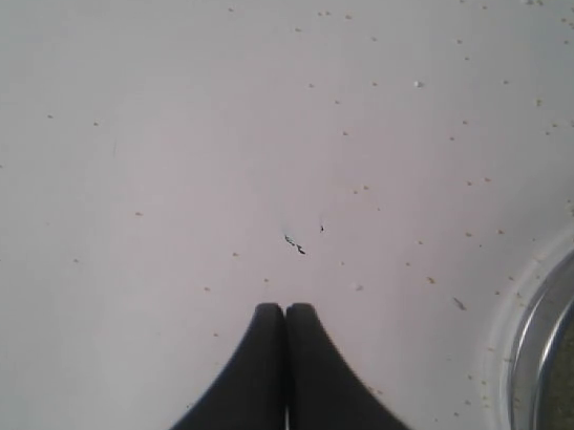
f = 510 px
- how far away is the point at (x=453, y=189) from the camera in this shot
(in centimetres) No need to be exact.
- 27 cm.
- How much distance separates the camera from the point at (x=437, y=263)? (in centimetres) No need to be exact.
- 27 cm.
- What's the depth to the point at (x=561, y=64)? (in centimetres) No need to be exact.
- 27 cm.
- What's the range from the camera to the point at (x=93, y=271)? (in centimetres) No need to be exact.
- 28 cm.
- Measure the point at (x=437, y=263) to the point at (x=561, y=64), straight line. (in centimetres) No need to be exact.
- 12 cm.
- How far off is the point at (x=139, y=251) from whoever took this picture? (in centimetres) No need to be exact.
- 28 cm.
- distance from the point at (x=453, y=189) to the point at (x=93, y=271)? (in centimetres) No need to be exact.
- 19 cm.
